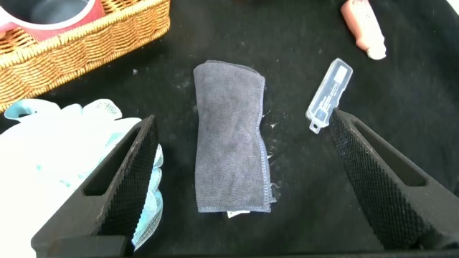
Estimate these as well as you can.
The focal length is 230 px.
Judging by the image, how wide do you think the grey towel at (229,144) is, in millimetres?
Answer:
79 millimetres.
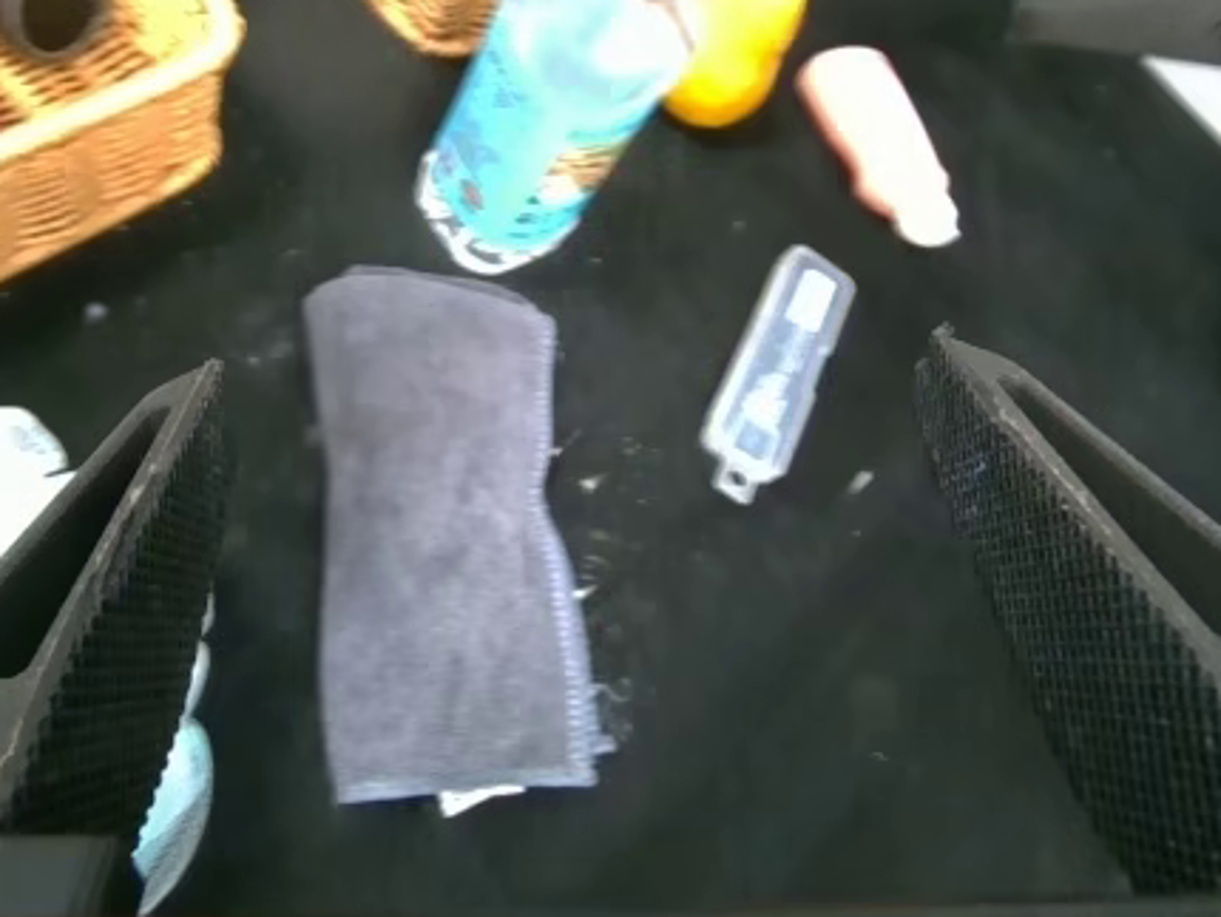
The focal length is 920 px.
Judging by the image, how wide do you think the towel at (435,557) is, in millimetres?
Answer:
79 millimetres.
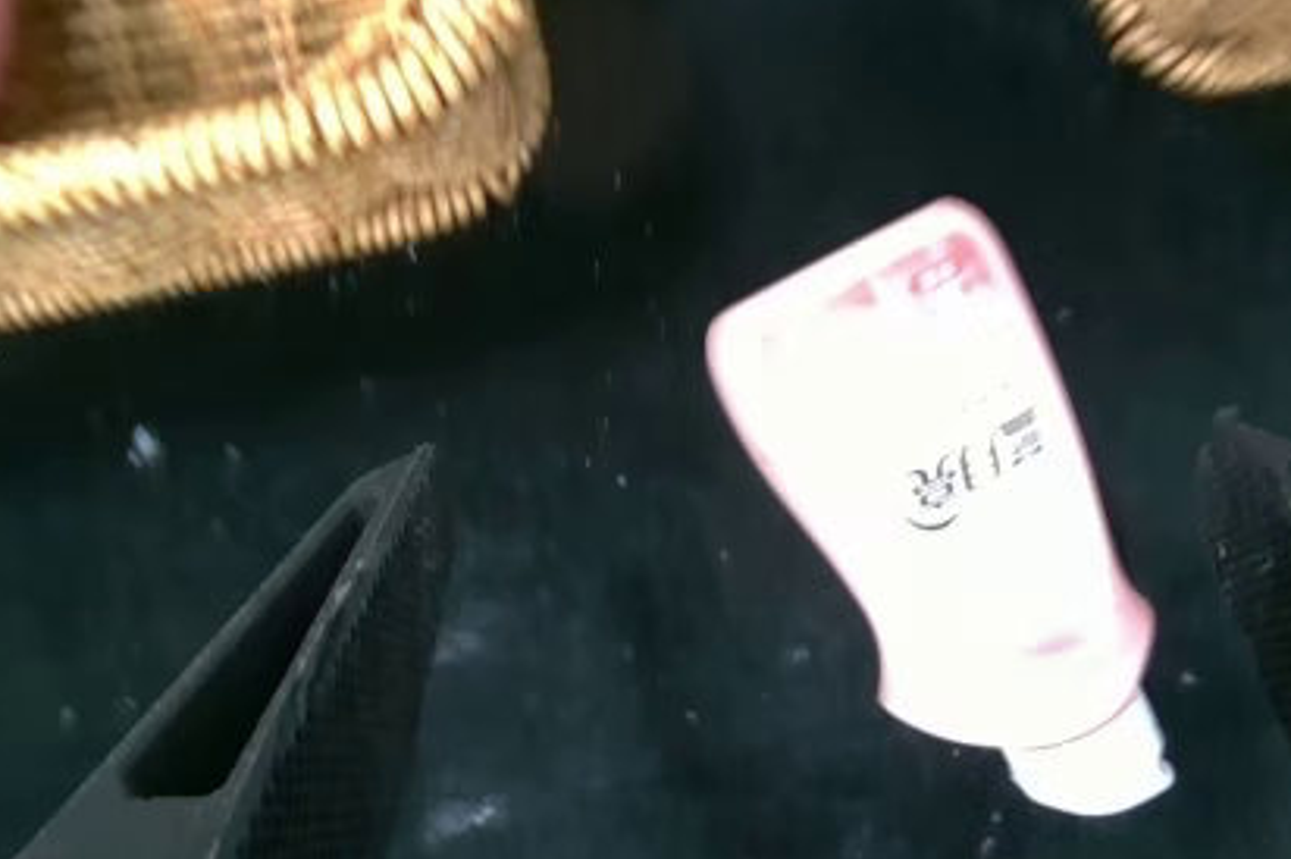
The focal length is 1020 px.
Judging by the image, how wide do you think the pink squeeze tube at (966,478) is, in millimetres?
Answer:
49 millimetres.
